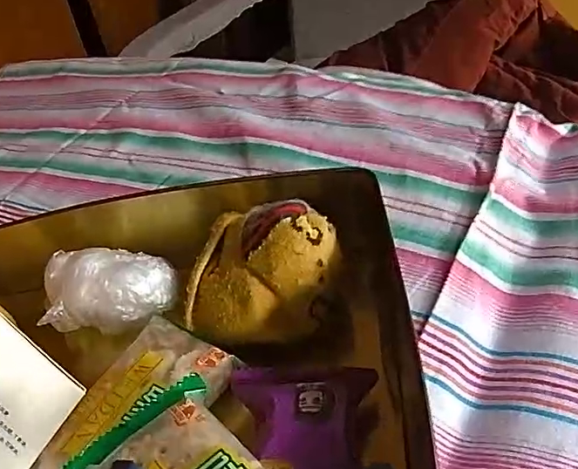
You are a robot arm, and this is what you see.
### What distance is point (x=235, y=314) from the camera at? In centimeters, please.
Somewhere near 22.7 cm.

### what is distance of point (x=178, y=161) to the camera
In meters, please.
That's 0.392 m.

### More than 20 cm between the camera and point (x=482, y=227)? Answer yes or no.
yes

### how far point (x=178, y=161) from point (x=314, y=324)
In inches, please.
8.2 in or so.

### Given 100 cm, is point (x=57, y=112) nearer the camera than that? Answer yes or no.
yes

